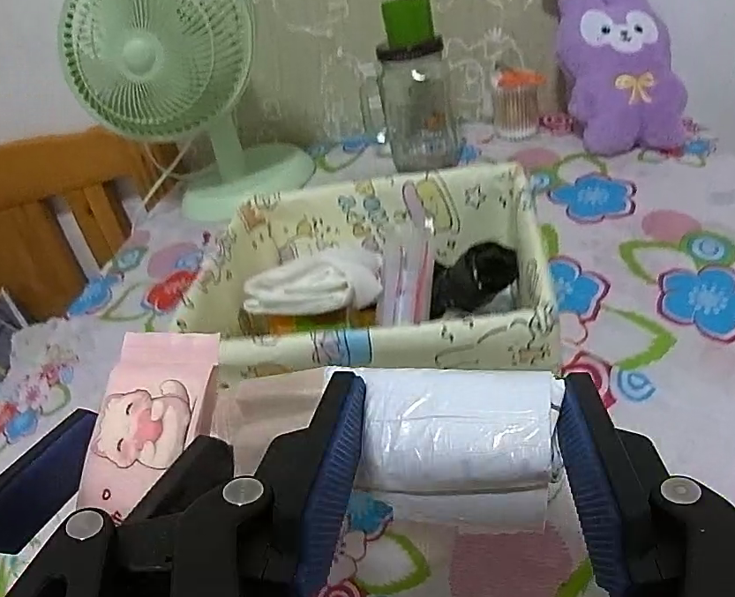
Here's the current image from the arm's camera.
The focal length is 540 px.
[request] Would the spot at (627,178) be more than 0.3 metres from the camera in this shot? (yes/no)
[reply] Yes.
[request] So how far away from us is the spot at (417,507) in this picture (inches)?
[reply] 4.4 inches.
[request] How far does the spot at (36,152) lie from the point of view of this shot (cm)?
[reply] 75.7 centimetres.
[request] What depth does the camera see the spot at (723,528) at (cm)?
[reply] 6.1 centimetres.
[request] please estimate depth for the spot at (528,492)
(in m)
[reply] 0.106 metres.
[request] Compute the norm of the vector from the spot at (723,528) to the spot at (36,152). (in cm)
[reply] 95.9 centimetres.
